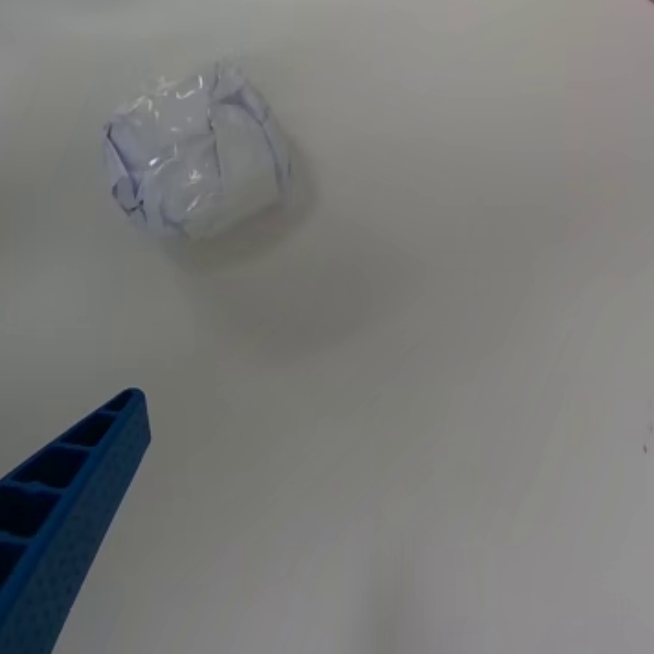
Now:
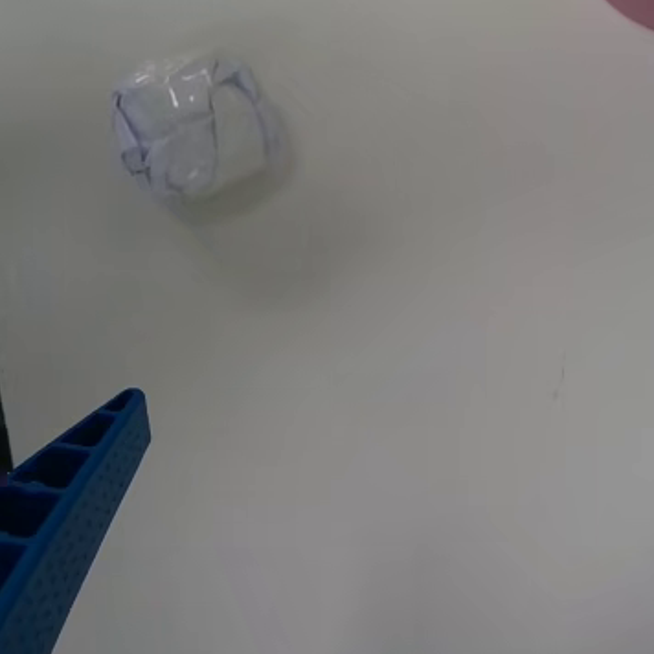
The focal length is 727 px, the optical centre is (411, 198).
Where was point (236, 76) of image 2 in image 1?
[238, 94]
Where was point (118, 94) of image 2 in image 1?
[109, 124]
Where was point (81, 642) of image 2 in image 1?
out of view
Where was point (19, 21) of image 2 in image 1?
[20, 71]
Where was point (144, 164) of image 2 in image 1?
[137, 198]
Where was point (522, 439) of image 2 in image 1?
[605, 509]
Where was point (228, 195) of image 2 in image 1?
[239, 236]
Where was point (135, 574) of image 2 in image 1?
out of view
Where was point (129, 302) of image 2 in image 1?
[125, 361]
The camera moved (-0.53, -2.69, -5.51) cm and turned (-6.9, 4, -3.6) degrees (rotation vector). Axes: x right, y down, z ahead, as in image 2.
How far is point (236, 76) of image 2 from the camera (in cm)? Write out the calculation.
Match in image 1: (238, 94)
Lens distortion: small
Corrected for the turn = (238, 94) rotated by (6.9, -4, 3.6) degrees = (188, -13)
Shift in y = -13 - 76 = -89 px
Pixels from centre = -13 - 198 = -211 px
Depth = (focal length * move down - pixels from centre * move ahead) / shift = (727 * (-2.69) - (-211) * (-5.51)) / (-89) = (-1955.63 - 1162.61) / (-89) = -3118.24 / (-89) = 35.0 cm
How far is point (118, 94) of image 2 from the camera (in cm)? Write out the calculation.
Match in image 1: (109, 124)
Lens distortion: small
Corrected for the turn = (109, 124) rotated by (6.9, -4, 3.6) degrees = (49, 8)
Shift in y = 8 - 94 = -86 px
Pixels from centre = 8 - 198 = -190 px
Depth = (focal length * move down - pixels from centre * move ahead) / shift = (727 * (-2.69) - (-190) * (-5.51)) / (-86) = (-1955.63 - 1046.9) / (-86) = -3002.53 / (-86) = 34.9 cm
